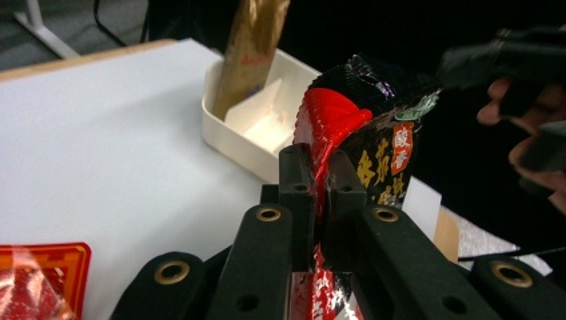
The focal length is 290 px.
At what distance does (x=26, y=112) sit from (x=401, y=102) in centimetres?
36.5

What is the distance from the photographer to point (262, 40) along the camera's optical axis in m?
0.314

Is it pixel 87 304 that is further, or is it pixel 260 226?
pixel 87 304

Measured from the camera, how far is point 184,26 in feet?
4.340

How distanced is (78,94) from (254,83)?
0.688 ft

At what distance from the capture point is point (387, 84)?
12.0cm

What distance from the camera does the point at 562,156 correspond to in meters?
0.123

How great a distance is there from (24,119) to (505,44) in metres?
0.419

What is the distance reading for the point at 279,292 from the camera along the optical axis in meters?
0.049

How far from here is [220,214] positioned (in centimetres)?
29.0

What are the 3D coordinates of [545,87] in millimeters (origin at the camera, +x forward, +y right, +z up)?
(191, 174, 49)

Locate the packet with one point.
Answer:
(373, 140)

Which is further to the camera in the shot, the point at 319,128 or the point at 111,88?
the point at 111,88

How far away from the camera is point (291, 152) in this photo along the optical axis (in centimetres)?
10.1

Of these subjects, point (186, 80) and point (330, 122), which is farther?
point (186, 80)

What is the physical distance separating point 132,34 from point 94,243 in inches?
70.98

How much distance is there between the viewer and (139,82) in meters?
0.394

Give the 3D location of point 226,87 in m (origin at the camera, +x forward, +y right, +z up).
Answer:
(0.318, -0.063, 0.080)
